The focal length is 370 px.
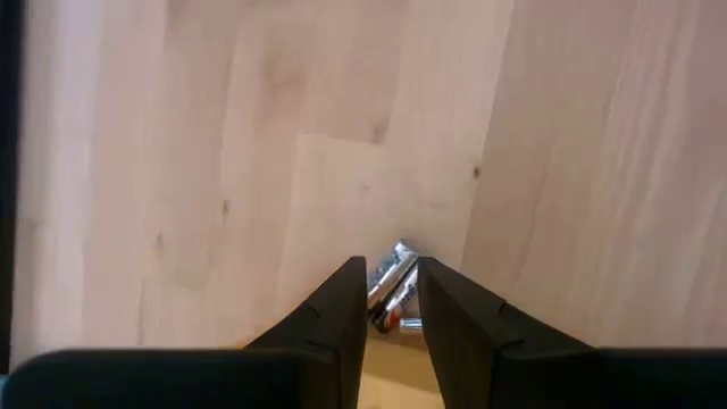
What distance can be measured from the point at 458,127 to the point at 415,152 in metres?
0.024

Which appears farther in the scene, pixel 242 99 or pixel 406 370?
pixel 242 99

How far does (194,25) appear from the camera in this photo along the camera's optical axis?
0.212 metres

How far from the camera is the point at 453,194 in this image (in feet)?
0.589

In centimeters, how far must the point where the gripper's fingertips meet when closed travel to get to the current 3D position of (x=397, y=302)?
8.1

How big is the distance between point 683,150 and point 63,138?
352 millimetres

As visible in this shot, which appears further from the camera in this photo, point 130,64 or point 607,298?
point 130,64

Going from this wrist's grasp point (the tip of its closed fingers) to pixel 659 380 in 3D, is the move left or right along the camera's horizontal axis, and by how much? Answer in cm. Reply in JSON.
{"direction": "right", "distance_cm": 1.8}

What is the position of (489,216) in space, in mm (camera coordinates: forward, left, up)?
(176, -58, -4)

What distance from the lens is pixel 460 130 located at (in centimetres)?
17.6

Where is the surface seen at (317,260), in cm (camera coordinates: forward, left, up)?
(20.2, 2.7, -2.9)

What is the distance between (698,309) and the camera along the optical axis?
15.5cm

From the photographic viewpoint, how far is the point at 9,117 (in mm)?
251

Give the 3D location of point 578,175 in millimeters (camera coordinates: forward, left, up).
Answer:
(164, -95, 15)

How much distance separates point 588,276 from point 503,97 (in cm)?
9.1

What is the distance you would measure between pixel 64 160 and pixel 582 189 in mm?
315

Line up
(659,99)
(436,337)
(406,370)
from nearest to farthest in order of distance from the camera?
(436,337) → (659,99) → (406,370)

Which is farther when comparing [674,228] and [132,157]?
[132,157]

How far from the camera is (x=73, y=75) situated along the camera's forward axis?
240 mm

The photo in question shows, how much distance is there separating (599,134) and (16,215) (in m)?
0.373

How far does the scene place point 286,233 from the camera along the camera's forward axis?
206 millimetres

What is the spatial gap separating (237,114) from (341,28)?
0.074 metres

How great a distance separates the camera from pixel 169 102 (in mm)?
221

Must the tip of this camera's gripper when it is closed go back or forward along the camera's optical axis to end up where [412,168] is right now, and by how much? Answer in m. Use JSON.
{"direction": "forward", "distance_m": 0.074}

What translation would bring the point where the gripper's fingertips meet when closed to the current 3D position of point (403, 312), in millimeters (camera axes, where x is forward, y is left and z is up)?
(79, -9, -34)

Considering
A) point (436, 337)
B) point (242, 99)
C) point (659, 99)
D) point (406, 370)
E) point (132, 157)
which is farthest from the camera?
point (132, 157)

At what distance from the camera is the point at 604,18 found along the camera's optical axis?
15.6 centimetres
